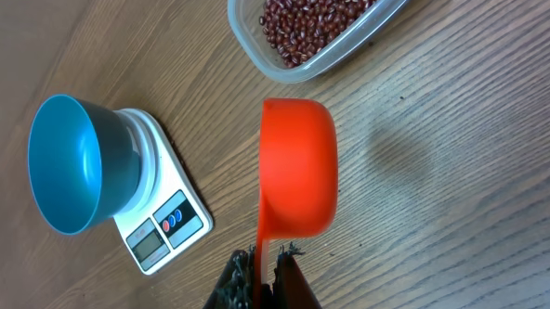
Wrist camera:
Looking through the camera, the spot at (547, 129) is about 218mm away.
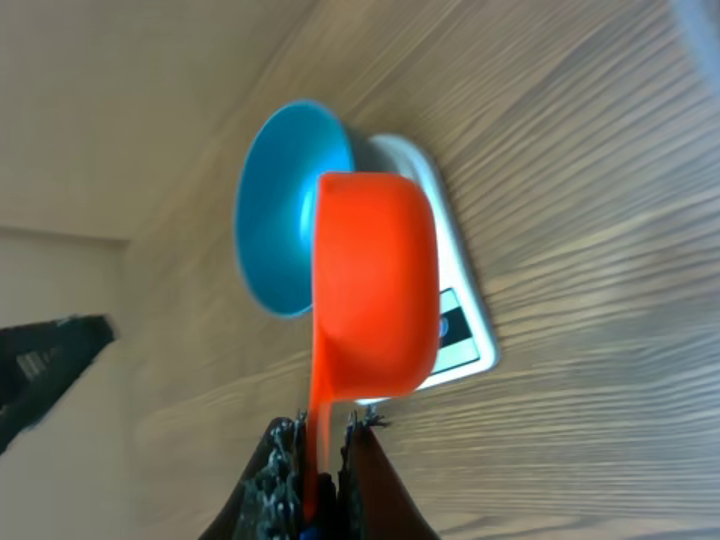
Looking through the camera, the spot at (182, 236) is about 799mm away.
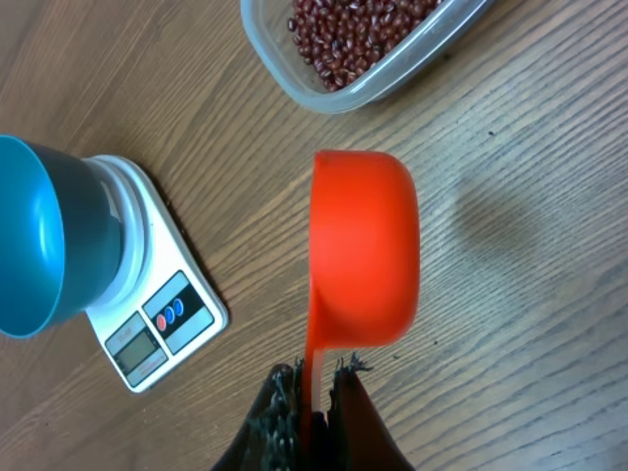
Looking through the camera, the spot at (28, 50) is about 503mm away.
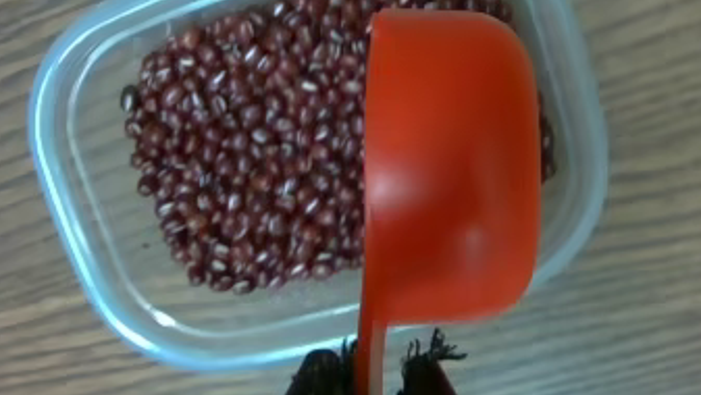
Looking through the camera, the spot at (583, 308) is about 265mm away.
